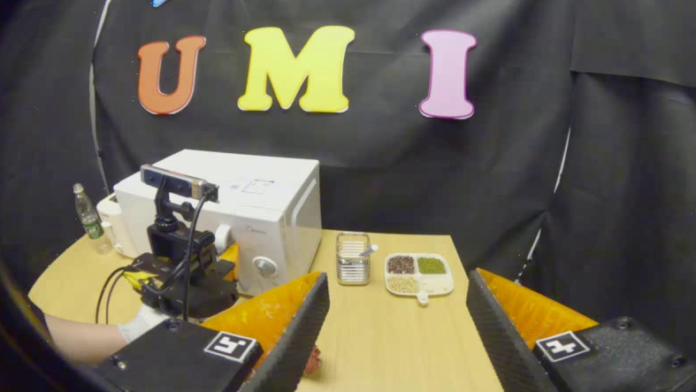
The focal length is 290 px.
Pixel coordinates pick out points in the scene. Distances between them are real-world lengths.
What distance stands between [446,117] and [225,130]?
705 mm

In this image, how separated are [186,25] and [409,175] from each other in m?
0.978

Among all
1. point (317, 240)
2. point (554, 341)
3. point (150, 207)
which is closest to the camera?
point (554, 341)

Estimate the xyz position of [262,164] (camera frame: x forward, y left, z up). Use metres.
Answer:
(0.655, 0.207, 0.081)

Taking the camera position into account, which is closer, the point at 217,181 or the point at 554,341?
the point at 554,341

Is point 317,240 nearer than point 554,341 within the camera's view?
No

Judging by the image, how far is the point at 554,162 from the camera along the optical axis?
75.8 centimetres

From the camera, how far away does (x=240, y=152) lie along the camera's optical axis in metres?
0.891

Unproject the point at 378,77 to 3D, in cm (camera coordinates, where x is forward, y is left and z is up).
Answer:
(76.6, -8.3, 39.4)

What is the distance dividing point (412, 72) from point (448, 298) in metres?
0.692

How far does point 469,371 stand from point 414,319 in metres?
0.169

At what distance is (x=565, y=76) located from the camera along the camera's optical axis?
0.638 metres

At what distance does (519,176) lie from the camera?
80.3cm

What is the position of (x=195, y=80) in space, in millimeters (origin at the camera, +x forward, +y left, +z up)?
(779, 529, 409)

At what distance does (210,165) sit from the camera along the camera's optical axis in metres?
0.629

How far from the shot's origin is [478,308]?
11.9 cm

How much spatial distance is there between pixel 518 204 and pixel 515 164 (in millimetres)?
169

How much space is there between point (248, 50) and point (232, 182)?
21.61 inches

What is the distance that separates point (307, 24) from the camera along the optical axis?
2.374 feet

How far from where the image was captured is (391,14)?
2.241 ft

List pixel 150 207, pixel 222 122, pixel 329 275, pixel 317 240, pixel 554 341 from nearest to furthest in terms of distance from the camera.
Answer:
pixel 554 341 → pixel 150 207 → pixel 329 275 → pixel 317 240 → pixel 222 122

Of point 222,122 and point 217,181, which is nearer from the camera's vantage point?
point 217,181

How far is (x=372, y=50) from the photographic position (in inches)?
29.13
